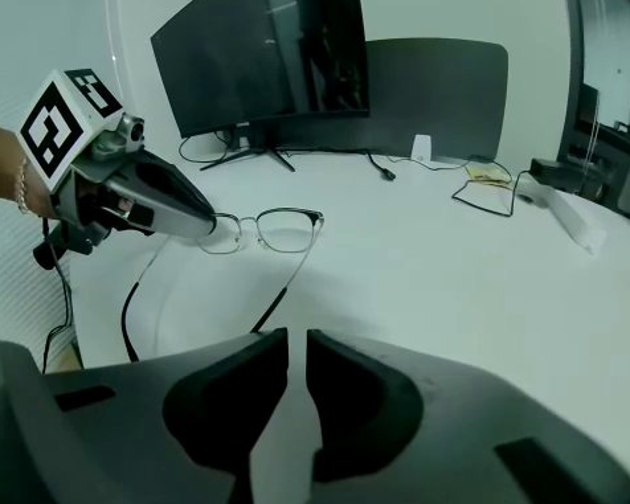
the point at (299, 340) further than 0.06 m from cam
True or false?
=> true
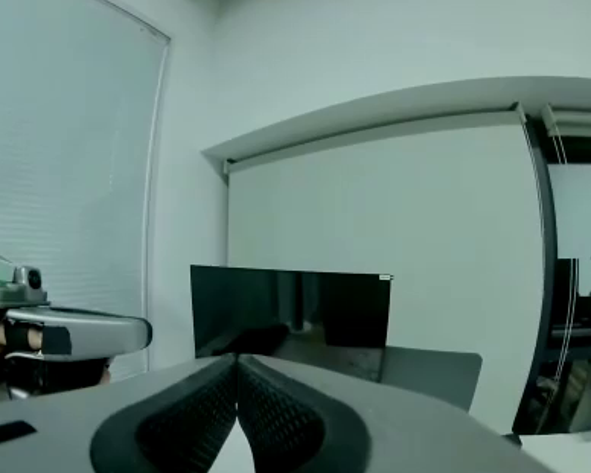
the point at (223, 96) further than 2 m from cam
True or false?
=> false
